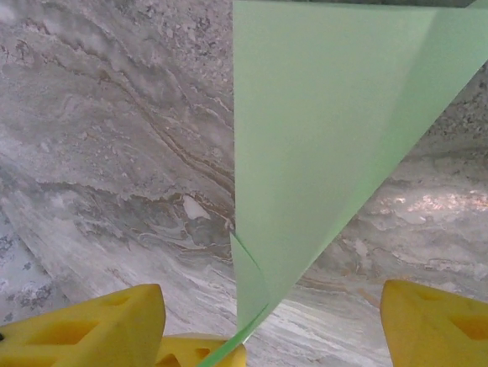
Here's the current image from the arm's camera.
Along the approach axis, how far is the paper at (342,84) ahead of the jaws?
About 3.8 centimeters along the axis.

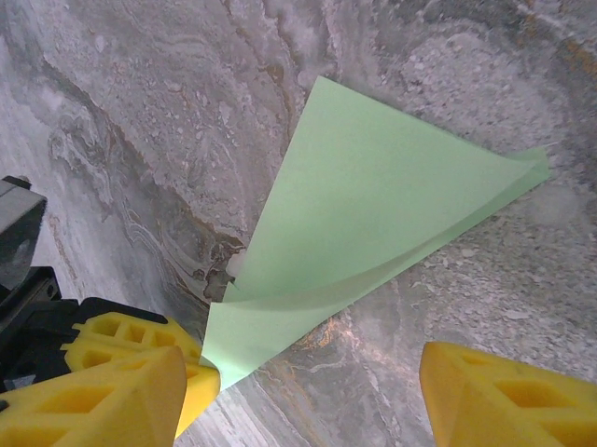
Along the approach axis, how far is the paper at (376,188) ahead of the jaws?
About 5.5 centimeters along the axis.

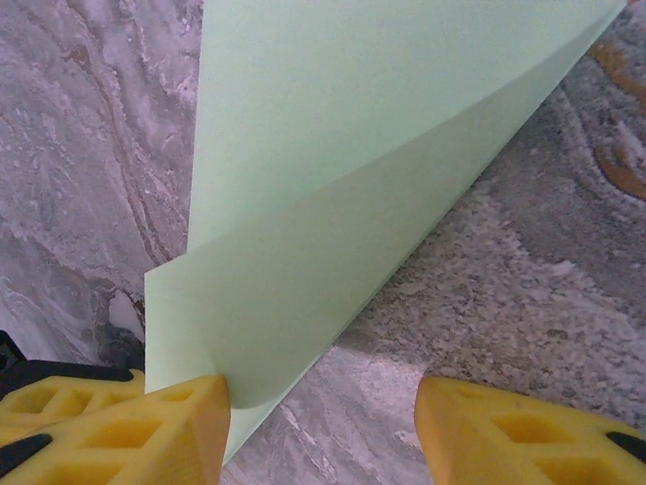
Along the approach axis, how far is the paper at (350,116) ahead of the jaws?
About 1.6 centimeters along the axis.

